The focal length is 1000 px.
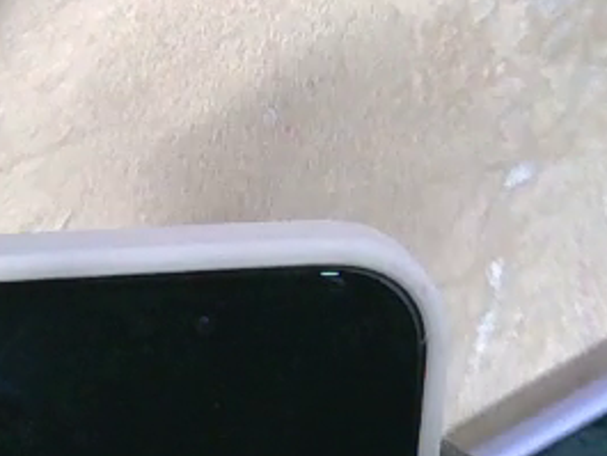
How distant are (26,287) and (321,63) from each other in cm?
10.0

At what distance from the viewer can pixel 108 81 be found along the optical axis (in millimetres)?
199

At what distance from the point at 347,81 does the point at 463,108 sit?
0.023 meters

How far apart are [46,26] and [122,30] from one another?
1.5cm

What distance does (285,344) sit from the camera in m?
0.121

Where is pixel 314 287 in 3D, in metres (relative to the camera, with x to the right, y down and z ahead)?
(0.001, 0.007, 0.119)

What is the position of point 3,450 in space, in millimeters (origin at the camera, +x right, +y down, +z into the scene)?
(-38, 28, 121)

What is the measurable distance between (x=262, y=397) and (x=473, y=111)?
97 millimetres

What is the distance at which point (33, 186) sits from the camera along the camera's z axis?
7.83 inches

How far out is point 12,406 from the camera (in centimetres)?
12.0

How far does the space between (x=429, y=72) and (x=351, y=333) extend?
92 millimetres

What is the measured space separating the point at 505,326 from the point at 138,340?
102 millimetres

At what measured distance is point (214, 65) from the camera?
200 millimetres

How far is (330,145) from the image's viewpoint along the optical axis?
20.1 centimetres

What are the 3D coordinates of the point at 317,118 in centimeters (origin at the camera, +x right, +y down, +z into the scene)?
(0.2, -2.1, 20.1)

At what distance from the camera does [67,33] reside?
199mm

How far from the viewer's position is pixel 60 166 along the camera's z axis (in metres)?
0.199

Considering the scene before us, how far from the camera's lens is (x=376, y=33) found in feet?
0.660
